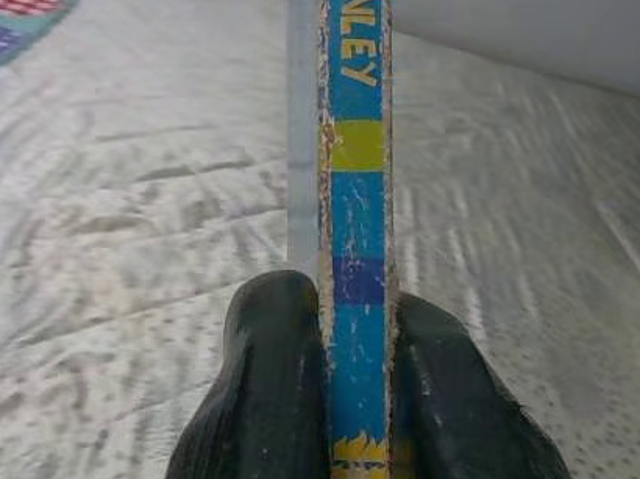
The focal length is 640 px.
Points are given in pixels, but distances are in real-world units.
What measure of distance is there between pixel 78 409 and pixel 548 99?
1.135m

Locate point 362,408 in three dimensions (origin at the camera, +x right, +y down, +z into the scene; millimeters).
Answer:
(5, 20, 74)

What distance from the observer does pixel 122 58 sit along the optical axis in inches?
37.54

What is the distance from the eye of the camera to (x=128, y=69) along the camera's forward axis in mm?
931

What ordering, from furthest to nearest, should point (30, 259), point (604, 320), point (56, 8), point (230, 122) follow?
point (56, 8) > point (230, 122) > point (604, 320) > point (30, 259)

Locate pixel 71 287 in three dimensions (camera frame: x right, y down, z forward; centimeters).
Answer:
(-22.3, 4.4, 55.5)

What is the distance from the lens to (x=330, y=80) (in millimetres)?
85

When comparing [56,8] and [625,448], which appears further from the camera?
[56,8]

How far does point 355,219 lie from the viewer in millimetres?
80

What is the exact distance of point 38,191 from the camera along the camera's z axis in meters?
0.653

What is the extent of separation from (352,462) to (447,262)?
0.682 meters

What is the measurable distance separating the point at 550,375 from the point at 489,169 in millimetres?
419

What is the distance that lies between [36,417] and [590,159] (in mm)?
981

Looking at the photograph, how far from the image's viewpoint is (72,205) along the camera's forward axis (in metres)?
0.649

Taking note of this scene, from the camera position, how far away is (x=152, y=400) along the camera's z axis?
1.582 ft

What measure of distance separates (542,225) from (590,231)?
82 millimetres

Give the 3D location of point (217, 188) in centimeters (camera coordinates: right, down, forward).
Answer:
(-12.1, -6.0, 74.4)

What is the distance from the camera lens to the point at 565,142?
1137 millimetres

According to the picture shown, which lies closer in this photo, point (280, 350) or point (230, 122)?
point (280, 350)

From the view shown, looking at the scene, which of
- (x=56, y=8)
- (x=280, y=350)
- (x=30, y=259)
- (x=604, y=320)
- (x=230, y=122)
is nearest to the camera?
(x=280, y=350)

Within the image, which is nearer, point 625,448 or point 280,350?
point 280,350

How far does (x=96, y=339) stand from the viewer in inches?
20.28

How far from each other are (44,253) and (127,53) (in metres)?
0.493
